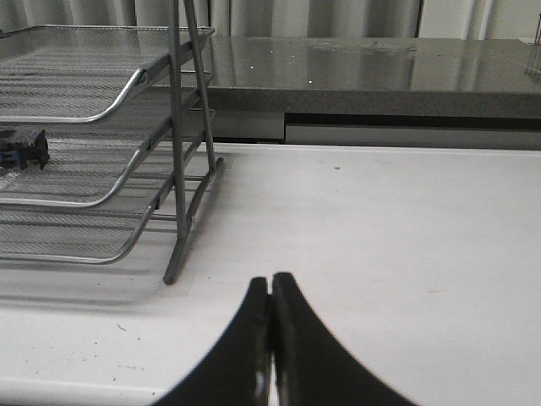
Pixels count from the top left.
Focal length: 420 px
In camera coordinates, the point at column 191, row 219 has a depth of 457mm.
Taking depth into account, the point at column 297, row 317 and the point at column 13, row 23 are 1607mm apart.
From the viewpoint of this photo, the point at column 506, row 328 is 342mm away.
